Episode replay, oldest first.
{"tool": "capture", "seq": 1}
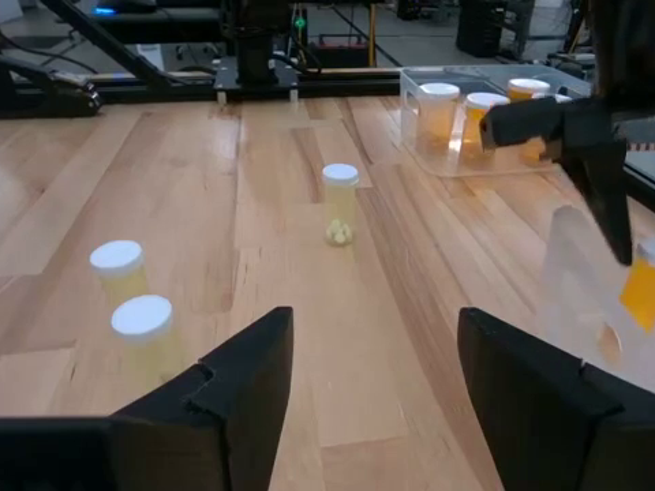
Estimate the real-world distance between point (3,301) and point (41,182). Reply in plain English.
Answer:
The direct distance between point (3,301) and point (41,182) works out to 8 inches.
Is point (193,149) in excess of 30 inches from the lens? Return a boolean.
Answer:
false
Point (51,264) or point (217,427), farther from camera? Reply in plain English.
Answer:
Looking at point (51,264) and point (217,427), the one further back is point (51,264).
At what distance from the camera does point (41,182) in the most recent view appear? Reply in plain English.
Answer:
The camera sees point (41,182) in the most recent view at a depth of 18 inches.
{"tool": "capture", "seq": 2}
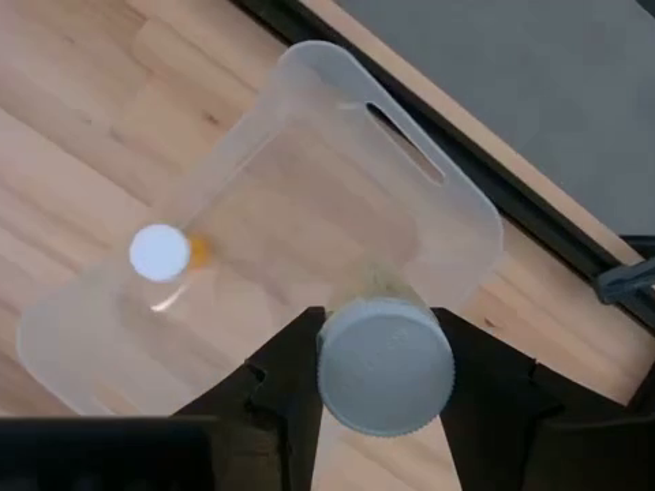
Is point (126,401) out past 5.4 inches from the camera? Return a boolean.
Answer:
true
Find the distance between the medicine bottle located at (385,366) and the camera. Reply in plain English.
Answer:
From where the picture was taken, the medicine bottle located at (385,366) is about 3 inches away.
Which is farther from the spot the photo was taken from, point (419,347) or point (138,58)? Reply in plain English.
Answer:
Between point (419,347) and point (138,58), the greater distance from the camera belongs to point (138,58).
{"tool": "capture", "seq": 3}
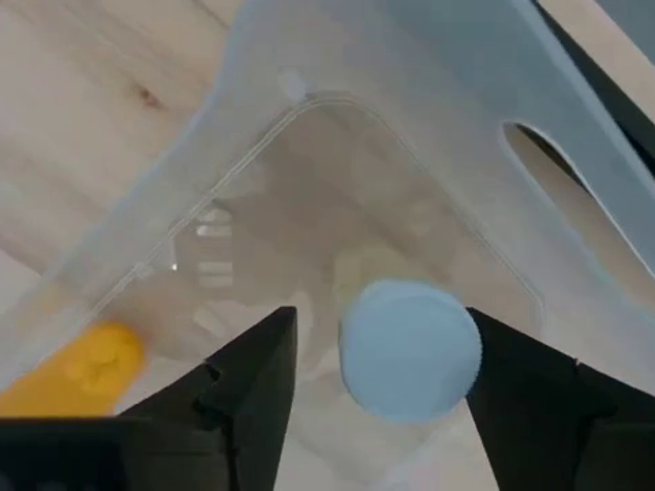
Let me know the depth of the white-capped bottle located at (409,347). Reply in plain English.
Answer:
By my estimate, the white-capped bottle located at (409,347) is 3 inches from the camera.
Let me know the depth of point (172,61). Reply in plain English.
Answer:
Seen from the camera, point (172,61) lies at a depth of 5 inches.
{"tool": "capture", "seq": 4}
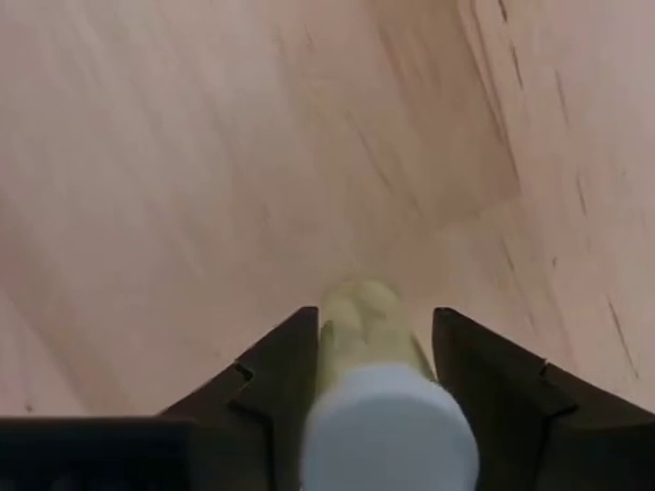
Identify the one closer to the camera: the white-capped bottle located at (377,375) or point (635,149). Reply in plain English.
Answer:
Of the white-capped bottle located at (377,375) and point (635,149), the one in front from the camera's view is the white-capped bottle located at (377,375).
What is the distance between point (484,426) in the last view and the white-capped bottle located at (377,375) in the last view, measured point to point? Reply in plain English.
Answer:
The distance from point (484,426) in the last view to the white-capped bottle located at (377,375) in the last view is 1 inch.
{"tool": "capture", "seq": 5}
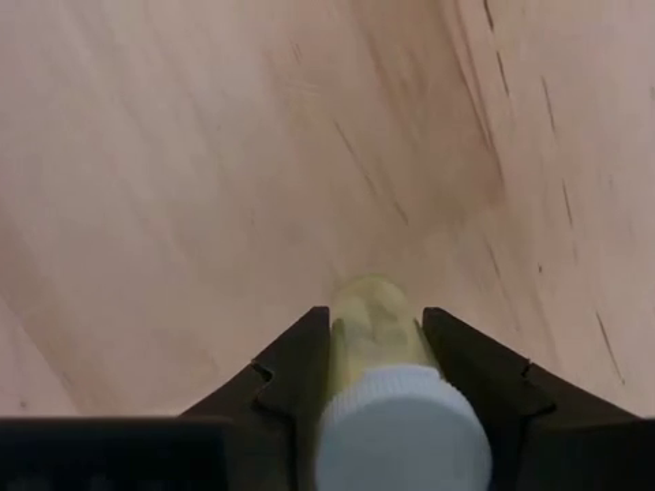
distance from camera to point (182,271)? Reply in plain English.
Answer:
The distance between the lens and point (182,271) is 5 inches.
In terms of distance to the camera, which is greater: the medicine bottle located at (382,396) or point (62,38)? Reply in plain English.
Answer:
Comparing point (62,38) and the medicine bottle located at (382,396), the more distant object is point (62,38).
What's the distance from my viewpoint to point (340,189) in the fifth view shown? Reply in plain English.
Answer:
Point (340,189) in the fifth view shown lies at roughly 5 inches from the camera.
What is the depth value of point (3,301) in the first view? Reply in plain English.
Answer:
In camera coordinates, point (3,301) in the first view has a depth of 12 inches.
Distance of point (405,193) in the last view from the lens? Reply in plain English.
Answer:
In camera coordinates, point (405,193) in the last view has a depth of 5 inches.
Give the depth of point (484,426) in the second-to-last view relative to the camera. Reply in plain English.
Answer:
The depth of point (484,426) in the second-to-last view is 3 inches.
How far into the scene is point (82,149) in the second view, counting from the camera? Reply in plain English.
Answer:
The distance between the lens and point (82,149) in the second view is 10 inches.
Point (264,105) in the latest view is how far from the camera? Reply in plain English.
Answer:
The scene depth at point (264,105) in the latest view is 4 inches.
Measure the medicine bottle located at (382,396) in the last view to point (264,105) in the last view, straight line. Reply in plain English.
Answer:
As the crow flies, the medicine bottle located at (382,396) in the last view to point (264,105) in the last view is 3 inches.
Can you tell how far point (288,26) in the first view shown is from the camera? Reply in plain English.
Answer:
Measured from the camera, point (288,26) in the first view shown is 25 inches away.
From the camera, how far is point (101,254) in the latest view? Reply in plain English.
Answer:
From where the picture was taken, point (101,254) in the latest view is about 5 inches away.
